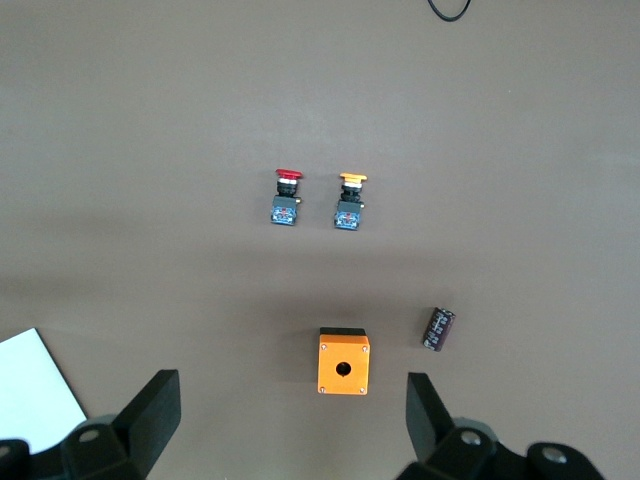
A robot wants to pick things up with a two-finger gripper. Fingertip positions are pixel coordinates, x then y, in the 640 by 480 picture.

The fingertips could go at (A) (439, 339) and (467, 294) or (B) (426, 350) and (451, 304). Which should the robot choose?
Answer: B

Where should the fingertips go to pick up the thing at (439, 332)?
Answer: [[421, 347], [451, 305]]

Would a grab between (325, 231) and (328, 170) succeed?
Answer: No

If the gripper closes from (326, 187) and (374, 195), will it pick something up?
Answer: Yes

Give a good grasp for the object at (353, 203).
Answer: [[331, 199], [368, 204]]

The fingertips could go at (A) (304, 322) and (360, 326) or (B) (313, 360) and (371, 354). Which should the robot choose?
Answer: B

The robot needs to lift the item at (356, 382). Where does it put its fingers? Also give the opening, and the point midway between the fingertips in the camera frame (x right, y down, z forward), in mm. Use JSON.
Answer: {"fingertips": [[312, 358], [372, 360]], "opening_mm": 90, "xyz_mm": [30, 178, 584]}

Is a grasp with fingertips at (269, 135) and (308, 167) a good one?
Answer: No

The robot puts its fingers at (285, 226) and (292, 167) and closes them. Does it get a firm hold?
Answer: Yes

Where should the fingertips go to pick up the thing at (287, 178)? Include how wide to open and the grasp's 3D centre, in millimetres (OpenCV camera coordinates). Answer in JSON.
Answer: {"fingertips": [[269, 194], [307, 200]], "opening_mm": 56, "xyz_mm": [-51, -66, 574]}

